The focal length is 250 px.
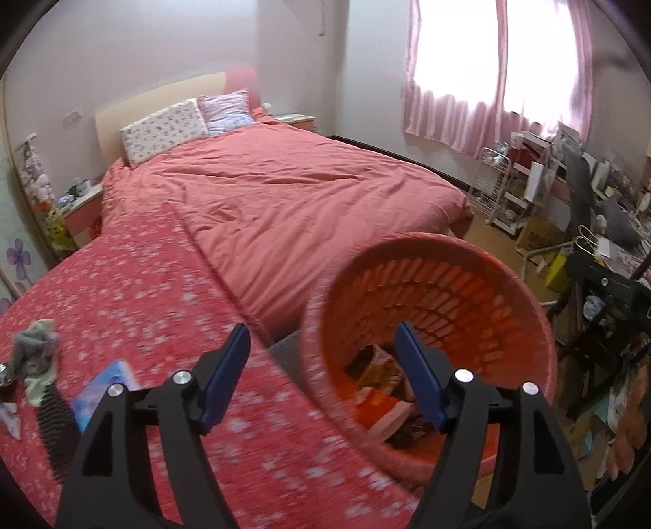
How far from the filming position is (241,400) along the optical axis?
14.4cm

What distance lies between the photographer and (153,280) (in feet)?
0.718

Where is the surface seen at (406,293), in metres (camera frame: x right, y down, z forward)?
(0.114, 0.039, 0.336)

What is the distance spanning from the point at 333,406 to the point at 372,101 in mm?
2842

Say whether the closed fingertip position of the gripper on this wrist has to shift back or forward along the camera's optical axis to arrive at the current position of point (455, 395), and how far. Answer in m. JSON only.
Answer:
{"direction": "back", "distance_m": 0.067}

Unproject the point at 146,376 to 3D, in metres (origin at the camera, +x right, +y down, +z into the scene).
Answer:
(-0.140, 0.087, 0.146)

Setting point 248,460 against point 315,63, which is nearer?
point 248,460

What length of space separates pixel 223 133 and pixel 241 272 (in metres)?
1.547

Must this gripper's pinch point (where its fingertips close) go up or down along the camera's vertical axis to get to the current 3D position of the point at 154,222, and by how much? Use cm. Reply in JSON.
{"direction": "up", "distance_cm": 9.8}

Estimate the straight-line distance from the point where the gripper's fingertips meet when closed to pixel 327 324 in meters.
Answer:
0.088

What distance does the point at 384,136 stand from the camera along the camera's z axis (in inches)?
94.13

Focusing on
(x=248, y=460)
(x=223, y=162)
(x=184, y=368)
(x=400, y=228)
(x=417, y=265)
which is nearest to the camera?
(x=248, y=460)

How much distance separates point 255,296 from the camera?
1.717ft

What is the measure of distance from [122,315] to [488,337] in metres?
0.433

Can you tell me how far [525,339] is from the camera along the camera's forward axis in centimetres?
21.1

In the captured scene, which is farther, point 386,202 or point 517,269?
point 517,269

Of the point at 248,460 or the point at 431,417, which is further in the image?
the point at 248,460

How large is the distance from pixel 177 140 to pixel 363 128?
1.975 m

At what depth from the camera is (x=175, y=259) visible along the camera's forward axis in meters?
0.242

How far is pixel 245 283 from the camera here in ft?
1.777

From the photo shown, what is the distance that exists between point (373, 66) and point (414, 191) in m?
2.104

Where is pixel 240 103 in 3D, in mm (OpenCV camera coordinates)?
(-709, -1369, 1703)

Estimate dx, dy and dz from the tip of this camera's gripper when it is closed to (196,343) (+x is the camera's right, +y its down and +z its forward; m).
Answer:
(-0.101, 0.026, 0.042)

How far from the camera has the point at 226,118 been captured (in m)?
1.629

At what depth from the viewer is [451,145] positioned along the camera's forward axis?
1.844m

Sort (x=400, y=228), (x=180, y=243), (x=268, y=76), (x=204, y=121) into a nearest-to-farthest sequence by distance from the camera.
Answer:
(x=180, y=243) < (x=400, y=228) < (x=204, y=121) < (x=268, y=76)

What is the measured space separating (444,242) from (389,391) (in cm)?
25.3
